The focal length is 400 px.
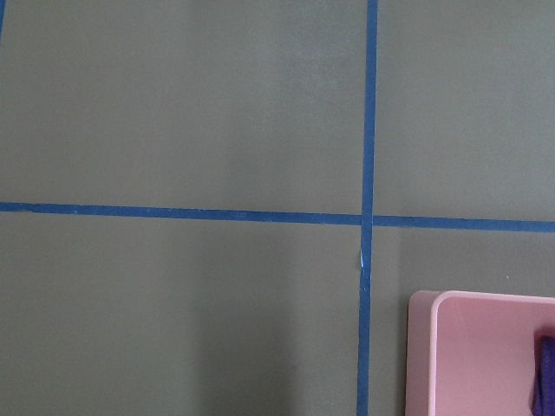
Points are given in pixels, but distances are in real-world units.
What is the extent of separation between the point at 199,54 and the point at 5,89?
0.213 metres

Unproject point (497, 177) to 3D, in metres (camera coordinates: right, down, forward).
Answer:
(0.206, -0.028, 0.377)

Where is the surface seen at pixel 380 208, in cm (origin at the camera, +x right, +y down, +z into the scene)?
(9.7, 0.2, 38.3)

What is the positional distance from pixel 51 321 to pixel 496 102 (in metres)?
0.484

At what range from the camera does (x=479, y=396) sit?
0.356 metres

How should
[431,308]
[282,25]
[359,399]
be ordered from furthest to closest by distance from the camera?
[282,25]
[359,399]
[431,308]

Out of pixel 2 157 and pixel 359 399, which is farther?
pixel 2 157

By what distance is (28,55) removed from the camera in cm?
42.9

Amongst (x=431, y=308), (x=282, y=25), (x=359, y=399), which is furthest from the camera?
(x=282, y=25)

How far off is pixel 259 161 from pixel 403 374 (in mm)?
241

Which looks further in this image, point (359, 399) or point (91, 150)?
point (91, 150)

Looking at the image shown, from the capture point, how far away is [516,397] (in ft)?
1.161

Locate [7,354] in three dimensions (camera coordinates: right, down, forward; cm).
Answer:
(-26.9, 14.7, 39.6)

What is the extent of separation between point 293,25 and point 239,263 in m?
0.246

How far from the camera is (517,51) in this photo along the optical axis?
388 mm

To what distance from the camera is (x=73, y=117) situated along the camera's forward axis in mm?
417

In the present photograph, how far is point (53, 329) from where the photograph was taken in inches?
15.56

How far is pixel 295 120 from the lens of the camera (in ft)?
1.307

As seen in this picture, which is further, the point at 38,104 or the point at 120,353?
the point at 38,104

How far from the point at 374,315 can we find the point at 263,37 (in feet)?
0.971

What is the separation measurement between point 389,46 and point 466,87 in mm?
85

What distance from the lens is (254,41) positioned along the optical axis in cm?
41.0

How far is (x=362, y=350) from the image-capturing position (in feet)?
1.216
